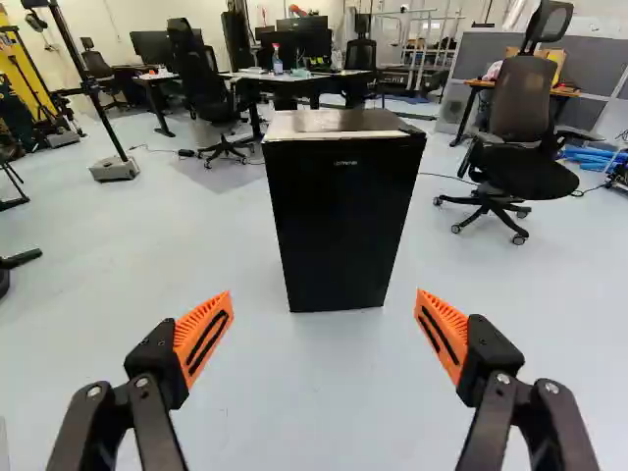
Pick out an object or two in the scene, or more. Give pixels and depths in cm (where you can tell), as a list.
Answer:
- floor cable (445, 177)
- wheeled chair (521, 182): 126.2 cm
- spray bottle (277, 62): 215.7 cm
- black fridge (344, 220): 80.0 cm
- desk (295, 76)

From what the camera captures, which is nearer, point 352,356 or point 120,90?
point 352,356

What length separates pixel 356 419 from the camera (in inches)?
31.20

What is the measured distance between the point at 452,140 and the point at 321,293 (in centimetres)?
319.8

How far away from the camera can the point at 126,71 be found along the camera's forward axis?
15.708 feet

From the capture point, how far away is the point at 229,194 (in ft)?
6.701

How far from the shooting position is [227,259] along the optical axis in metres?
1.411

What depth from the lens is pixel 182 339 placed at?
0.126 m

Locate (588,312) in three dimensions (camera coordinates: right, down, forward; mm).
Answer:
(1288, 328, 1098)

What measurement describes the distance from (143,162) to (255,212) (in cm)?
192.6

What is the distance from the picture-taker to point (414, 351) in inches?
38.05

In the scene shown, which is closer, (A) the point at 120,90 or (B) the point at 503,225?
(B) the point at 503,225

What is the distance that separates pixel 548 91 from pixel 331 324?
5.995 feet

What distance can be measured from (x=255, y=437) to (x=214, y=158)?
2527 millimetres

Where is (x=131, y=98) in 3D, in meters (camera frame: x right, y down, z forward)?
(-4.278, -3.281, 5.141)

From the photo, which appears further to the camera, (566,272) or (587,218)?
(587,218)

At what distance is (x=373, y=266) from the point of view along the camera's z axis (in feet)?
3.140

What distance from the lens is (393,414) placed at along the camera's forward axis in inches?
31.50
